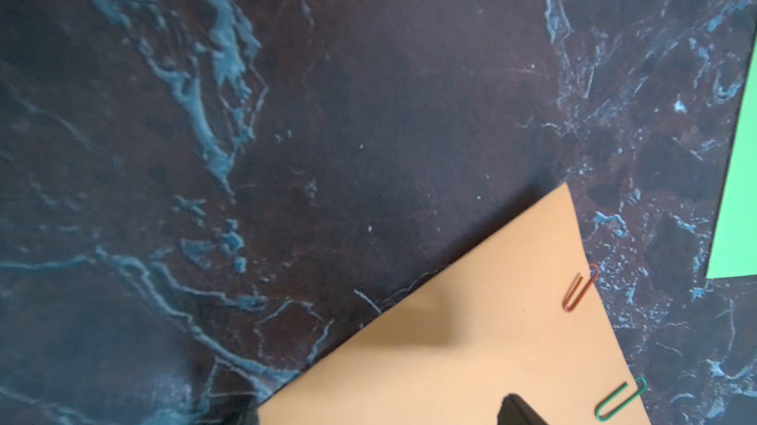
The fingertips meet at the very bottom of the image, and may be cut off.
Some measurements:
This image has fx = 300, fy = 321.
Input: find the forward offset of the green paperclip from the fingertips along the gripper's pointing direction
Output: 4.0 centimeters
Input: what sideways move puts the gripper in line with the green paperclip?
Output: right by 12.6 centimeters
